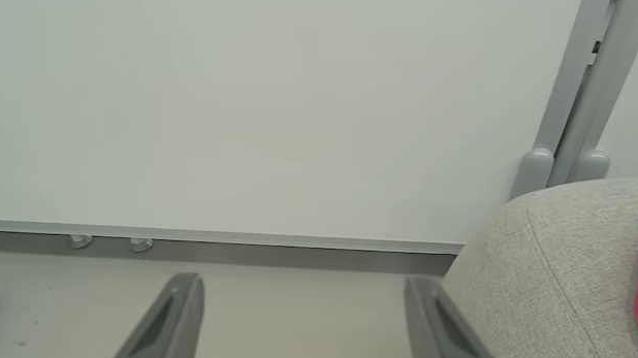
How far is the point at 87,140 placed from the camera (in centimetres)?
66.6

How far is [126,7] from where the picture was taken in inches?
22.90

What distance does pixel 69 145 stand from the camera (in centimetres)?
67.1

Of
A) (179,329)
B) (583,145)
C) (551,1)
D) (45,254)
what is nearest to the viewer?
(179,329)

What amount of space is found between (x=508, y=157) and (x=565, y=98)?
0.301 feet

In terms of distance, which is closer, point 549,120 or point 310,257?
point 549,120

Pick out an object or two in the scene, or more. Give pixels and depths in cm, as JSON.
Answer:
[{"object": "seat", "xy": [585, 343], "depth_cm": 27.3}]

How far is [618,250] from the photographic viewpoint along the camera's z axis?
1.033 feet

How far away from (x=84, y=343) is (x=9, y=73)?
0.358 meters

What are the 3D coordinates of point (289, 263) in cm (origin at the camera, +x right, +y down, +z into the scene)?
(-4.7, 13.7, 80.7)

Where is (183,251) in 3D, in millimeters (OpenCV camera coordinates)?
(-225, 120, 822)

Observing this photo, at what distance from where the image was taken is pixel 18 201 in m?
0.717

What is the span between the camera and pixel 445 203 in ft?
2.324

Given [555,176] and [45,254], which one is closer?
[555,176]

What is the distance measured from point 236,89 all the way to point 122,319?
358mm

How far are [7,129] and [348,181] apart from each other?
0.459 m

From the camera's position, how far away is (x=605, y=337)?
0.269 meters

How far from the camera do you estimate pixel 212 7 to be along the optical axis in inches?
22.90
